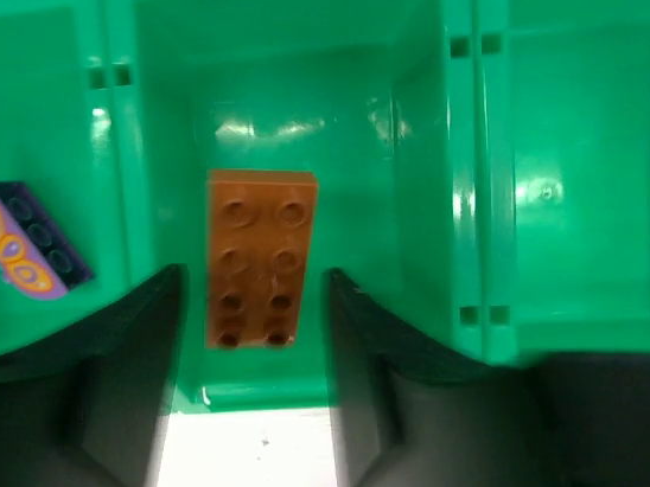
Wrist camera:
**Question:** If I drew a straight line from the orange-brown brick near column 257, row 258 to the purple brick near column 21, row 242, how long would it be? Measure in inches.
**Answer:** 5.1 in.

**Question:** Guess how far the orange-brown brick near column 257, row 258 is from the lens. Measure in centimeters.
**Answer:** 13.6 cm.

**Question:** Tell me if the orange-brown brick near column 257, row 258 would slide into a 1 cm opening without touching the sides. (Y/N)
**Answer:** N.

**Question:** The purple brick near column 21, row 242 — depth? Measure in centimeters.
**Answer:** 20.8 cm.

